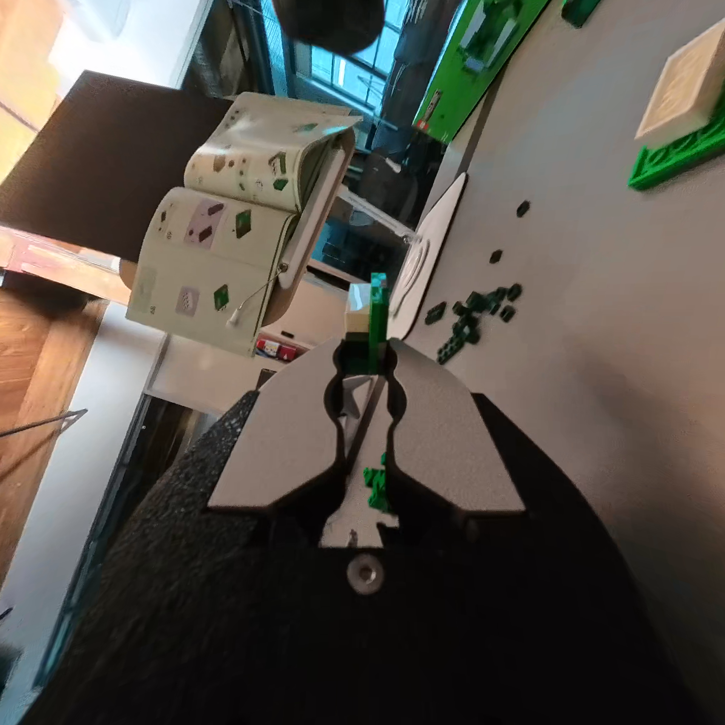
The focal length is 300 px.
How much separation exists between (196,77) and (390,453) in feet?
15.91

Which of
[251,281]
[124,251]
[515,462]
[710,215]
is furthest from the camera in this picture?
[124,251]

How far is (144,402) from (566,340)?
4414 mm

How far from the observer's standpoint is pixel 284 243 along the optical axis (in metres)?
0.36

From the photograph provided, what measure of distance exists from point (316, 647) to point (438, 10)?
184.16 inches

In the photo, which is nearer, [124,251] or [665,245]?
[665,245]

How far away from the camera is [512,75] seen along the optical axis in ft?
1.14

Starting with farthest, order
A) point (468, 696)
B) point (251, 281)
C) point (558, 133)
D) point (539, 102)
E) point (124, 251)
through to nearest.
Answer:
1. point (124, 251)
2. point (251, 281)
3. point (539, 102)
4. point (558, 133)
5. point (468, 696)

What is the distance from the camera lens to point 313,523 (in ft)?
0.24

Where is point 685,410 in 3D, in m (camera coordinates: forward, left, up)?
(0.084, -0.089, -0.013)

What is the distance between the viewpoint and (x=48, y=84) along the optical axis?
83.91 inches

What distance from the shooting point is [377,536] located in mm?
243

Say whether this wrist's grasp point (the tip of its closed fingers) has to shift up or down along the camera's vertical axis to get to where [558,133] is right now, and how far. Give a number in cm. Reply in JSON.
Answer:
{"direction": "up", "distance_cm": 14.4}

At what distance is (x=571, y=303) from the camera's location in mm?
138

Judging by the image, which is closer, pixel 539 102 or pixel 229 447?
pixel 229 447

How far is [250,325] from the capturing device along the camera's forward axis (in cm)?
36.2

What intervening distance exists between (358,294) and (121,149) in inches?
21.01

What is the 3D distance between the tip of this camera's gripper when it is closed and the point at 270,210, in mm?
313

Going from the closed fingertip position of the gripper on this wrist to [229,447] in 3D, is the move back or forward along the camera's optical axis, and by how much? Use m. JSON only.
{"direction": "back", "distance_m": 0.068}

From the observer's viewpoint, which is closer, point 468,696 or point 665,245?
point 468,696

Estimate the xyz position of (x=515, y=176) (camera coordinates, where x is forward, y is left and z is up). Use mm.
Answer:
(242, -122, 148)

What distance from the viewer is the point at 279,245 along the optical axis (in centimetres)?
36.0

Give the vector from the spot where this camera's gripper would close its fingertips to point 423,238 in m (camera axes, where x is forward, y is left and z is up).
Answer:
(0.316, -0.092, 0.179)

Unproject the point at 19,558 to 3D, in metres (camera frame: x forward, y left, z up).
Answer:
(3.415, 3.847, -2.202)

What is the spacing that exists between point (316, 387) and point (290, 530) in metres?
0.04

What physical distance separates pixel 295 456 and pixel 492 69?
1.816ft

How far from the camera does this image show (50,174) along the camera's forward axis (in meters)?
0.43
